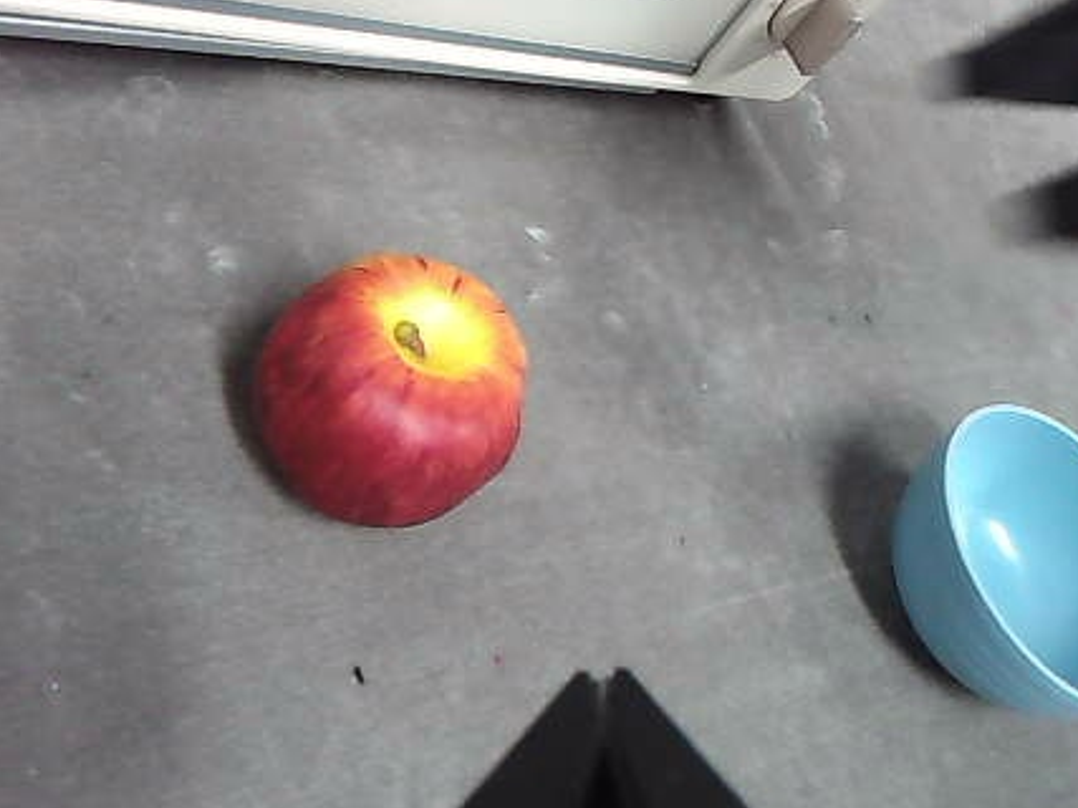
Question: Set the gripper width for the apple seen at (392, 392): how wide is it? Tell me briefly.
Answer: I'd say 7.8 cm.

